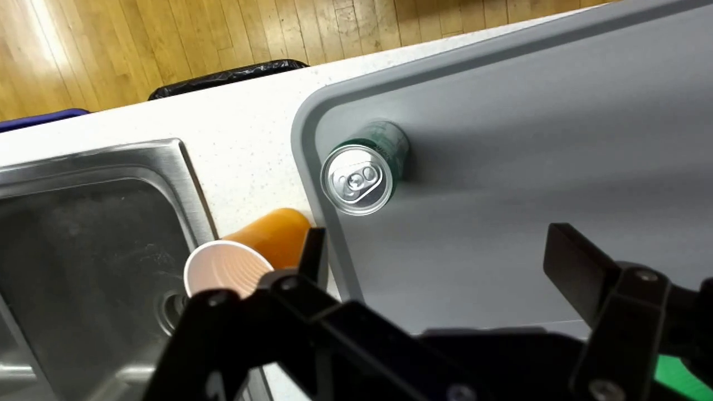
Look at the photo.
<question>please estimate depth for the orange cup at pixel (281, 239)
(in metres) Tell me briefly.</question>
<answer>Close to 0.373 meters.</answer>
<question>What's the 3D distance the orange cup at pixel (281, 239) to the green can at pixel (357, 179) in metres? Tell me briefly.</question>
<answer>roughly 0.118 meters</answer>
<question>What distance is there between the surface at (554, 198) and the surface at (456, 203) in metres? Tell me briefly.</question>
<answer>0.087 meters</answer>
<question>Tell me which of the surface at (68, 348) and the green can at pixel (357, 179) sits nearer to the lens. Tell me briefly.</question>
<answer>Looks like the green can at pixel (357, 179).</answer>
